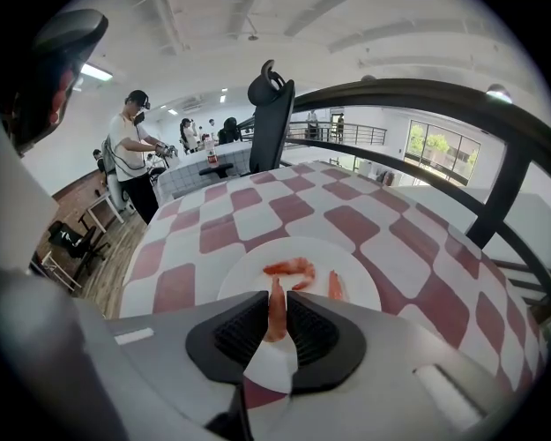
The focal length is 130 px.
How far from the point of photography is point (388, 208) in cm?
20.9

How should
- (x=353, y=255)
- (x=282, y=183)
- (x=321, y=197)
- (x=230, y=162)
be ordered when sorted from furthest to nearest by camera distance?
(x=230, y=162) > (x=282, y=183) > (x=321, y=197) > (x=353, y=255)

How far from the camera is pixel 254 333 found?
0.08 metres

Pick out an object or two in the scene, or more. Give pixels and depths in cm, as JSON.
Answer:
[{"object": "shrimp", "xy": [275, 318], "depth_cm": 9.4}, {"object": "plate", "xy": [245, 272], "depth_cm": 14.0}]

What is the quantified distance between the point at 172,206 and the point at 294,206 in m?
0.33

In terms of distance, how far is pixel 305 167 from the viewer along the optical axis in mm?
434

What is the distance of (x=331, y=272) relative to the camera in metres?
0.13

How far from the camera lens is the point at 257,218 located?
0.758ft

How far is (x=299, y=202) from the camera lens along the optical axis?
0.840 ft

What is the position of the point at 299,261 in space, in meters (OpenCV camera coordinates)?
(0.026, 0.045, 0.142)

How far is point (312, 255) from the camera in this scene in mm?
147

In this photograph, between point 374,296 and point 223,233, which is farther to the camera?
point 223,233

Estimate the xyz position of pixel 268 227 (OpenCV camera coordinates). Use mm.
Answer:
(-11, 12, 208)

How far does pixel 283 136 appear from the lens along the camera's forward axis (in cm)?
46.8

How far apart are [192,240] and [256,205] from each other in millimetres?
137

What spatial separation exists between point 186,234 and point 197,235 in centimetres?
2.9

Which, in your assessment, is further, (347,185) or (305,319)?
(347,185)

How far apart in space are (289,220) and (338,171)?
285mm
